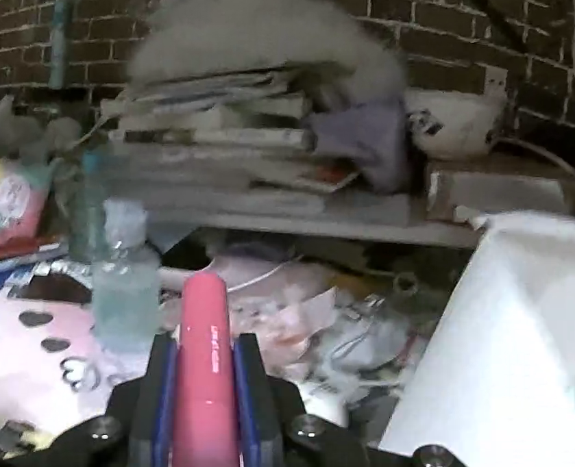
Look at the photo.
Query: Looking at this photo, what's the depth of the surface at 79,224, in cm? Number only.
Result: 38.6
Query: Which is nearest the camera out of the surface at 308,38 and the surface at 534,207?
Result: surface at 534,207
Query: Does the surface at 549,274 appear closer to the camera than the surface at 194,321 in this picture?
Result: Nope
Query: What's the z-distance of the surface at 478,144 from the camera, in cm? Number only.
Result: 36.4
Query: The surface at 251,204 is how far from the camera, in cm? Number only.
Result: 37.3
